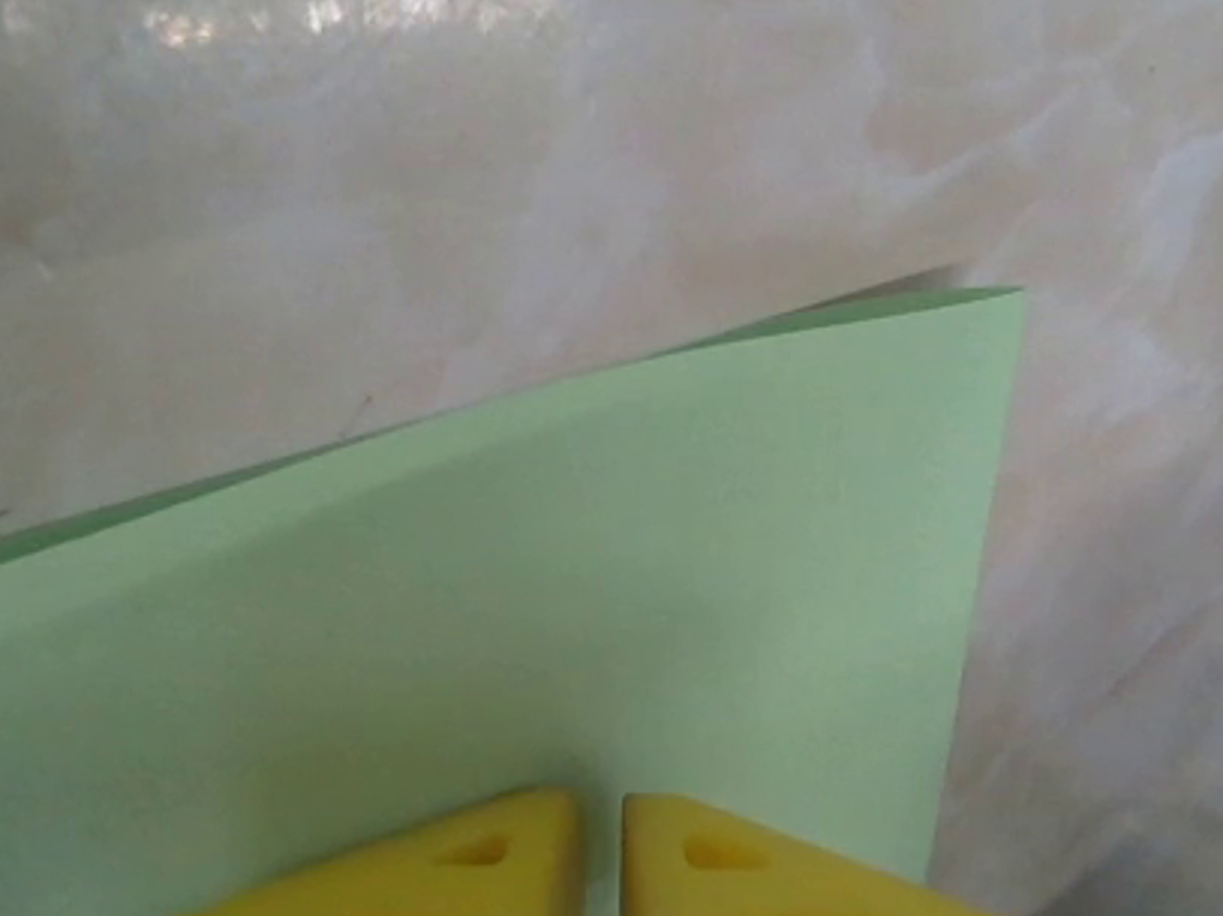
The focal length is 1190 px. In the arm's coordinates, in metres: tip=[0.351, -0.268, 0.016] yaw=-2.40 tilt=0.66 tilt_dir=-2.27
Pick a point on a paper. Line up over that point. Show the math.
Paper: at (680, 572)
Where the gripper would land: (589, 844)
Gap right in the image ≈ 0.007 m
Gap up in the image ≈ 0.023 m
Image right, in the arm's axes = (cos(yaw), sin(yaw)) = (cos(-2.40), sin(-2.40)) = (-0.737, -0.675)
Image up, in the arm's axes = (-sin(yaw), cos(yaw)) = (0.675, -0.737)
Move = gap right * image right + gap up * image up = 0.007 * (-0.737, -0.675) + 0.023 * (0.675, -0.737) = (0.010, -0.022) m
Target = tip + move = (0.351, -0.268) + (0.010, -0.022) = (0.361, -0.290) m
Length of the move = sqrt(0.010^2 + (-0.022)^2) = 0.024 m
Lined up already (within 0.02 m)? 0.024 >= 0.02, so no
